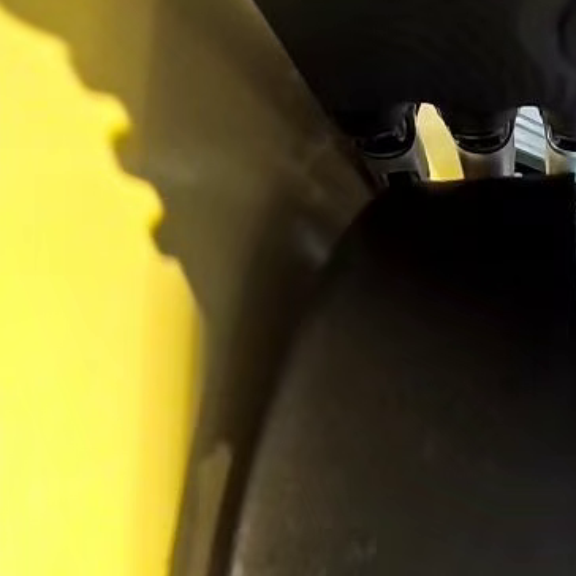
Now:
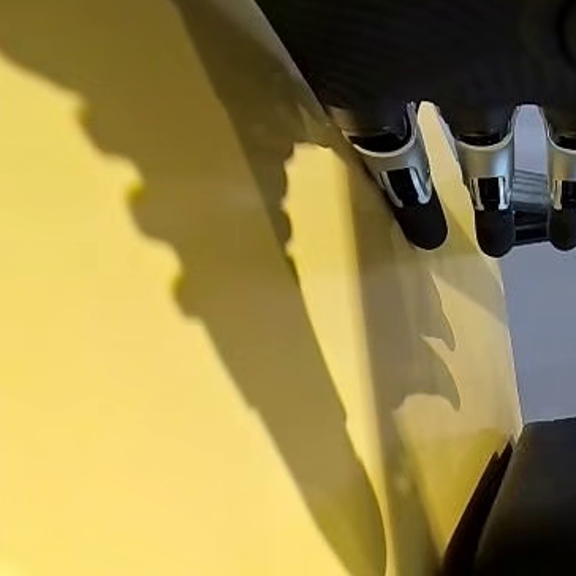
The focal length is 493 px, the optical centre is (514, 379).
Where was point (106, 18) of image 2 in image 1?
out of view
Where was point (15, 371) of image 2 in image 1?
out of view
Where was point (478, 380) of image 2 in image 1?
hidden
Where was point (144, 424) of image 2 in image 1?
out of view
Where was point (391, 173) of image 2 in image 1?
on the gripper
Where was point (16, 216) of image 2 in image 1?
out of view
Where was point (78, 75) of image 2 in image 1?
out of view
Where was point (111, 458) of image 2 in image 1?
out of view
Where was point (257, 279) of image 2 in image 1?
out of view
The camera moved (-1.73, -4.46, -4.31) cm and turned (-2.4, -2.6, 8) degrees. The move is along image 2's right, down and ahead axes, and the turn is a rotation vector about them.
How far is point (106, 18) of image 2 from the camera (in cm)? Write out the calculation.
In image 1: out of view, so can't triangulate
Depth ≈ 5.4 cm
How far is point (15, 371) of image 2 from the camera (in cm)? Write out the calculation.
In image 1: out of view, so can't triangulate
Depth ≈ 4.0 cm
